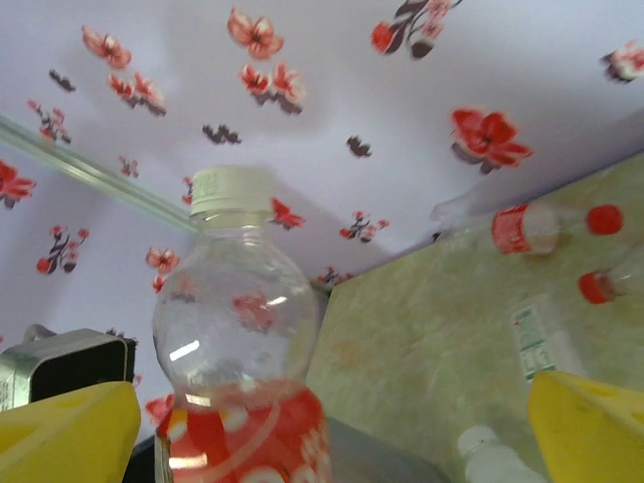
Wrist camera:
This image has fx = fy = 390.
Rotating the picture 90 degrees counterclockwise, which would sit farther right, the long bottle at [235, 324] or the red-and-white label at [508, 236]?
the long bottle
Imagine looking back at the camera from the far side of the scene. Would the long bottle at [235, 324] be on your left or right compared to the red-and-white label at [508, 236]?
right
To bring the camera into contact with one of the red-and-white label at [508, 236] or the long bottle at [235, 324], which needs more travel?
the red-and-white label
If they were exactly equal in size, which would fill more of the frame: the red-and-white label at [508, 236] or the long bottle at [235, 324]?
the long bottle
A tool is carried from the long bottle at [235, 324] straight over to the red-and-white label at [508, 236]. Does it head right or left in the picture?
right
